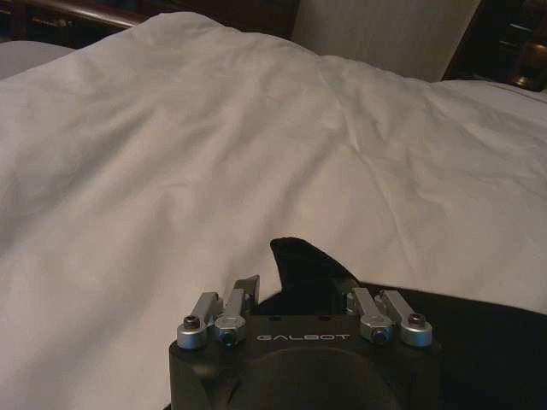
Query: Need the farther of point 514,250 and point 504,377 from the camera.
a) point 504,377
b) point 514,250
Result: b
Query: I want to know how far point 399,117 is from the camera.
a) 1.22 metres
b) 0.72 metres
Result: b
Query: What's the depth to point 130,231?
a) 0.27 metres
b) 0.58 metres
Result: a
Query: In three-dimensional space, how far apart are point 504,377 and point 399,117?
a) 1.25 metres
b) 0.61 metres
Result: b
Query: Compute the depth of point 235,137 in camera coordinates.
a) 0.27 metres
b) 0.69 metres
c) 1.10 metres
d) 0.44 metres
Result: d
Query: how far away is point 406,222 from the camera in this shot
a) 0.36 metres
b) 0.21 metres
c) 0.61 metres
Result: a
Query: Is point 245,196 more distant from the camera than 0.19 metres?
a) No
b) Yes
Result: b
Query: Checking: how far is point 235,137 from point 245,196?
a) 0.07 metres
b) 0.13 metres
c) 0.25 metres
d) 0.49 metres
Result: b
